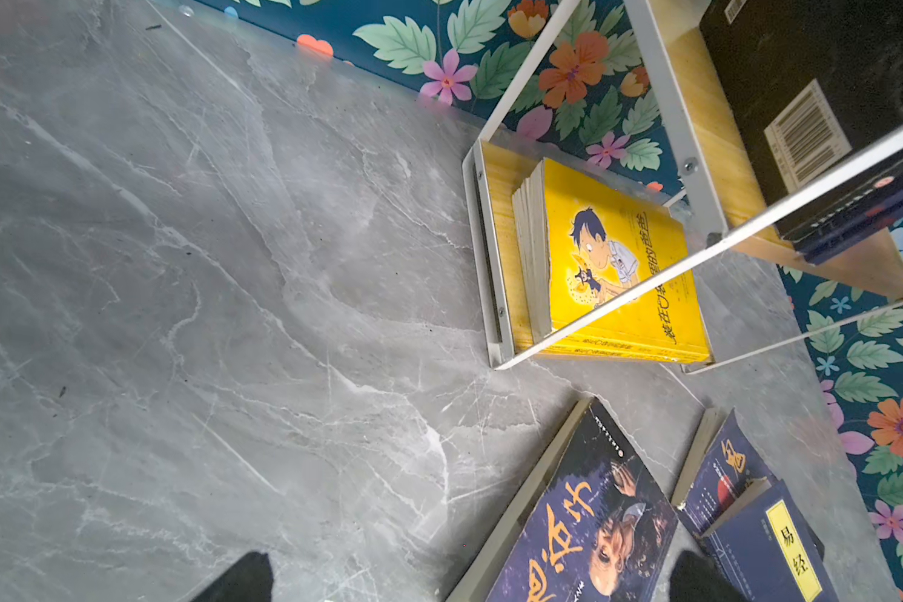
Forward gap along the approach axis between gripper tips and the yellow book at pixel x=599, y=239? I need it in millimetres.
308 mm

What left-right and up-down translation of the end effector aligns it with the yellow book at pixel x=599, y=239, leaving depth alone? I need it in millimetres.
right 119 mm, then up 1 mm

